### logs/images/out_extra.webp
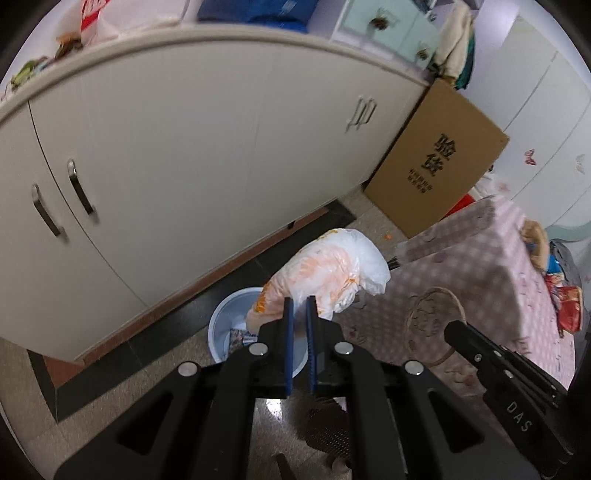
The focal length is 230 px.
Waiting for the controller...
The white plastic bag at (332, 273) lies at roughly 149 mm from the camera.
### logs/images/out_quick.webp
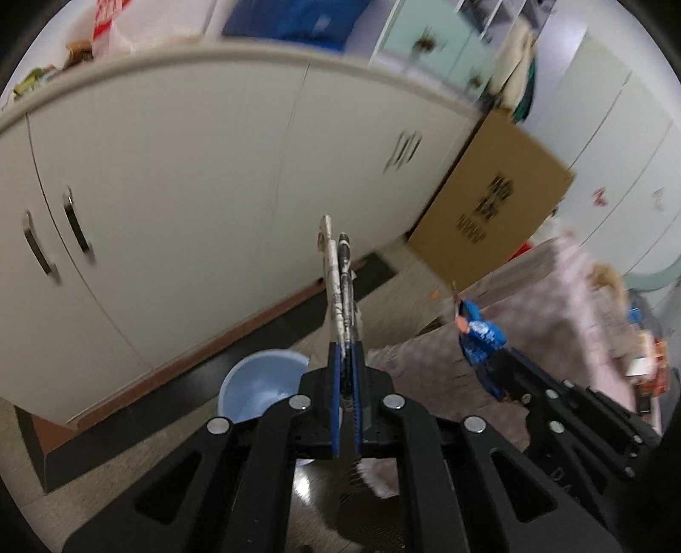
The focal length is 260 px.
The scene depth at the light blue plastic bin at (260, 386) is 633 mm.
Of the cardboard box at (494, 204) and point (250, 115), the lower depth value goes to point (250, 115).
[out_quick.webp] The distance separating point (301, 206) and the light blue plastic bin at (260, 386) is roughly 468 mm.
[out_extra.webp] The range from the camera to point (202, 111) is 286 mm.
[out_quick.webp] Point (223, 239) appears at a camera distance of 454 mm.
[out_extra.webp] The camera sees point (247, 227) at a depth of 714 mm.
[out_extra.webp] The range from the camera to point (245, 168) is 486 mm.
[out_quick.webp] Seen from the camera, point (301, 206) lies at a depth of 559 mm.
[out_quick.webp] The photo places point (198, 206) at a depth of 352 mm.
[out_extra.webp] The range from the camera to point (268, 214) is 752 mm.
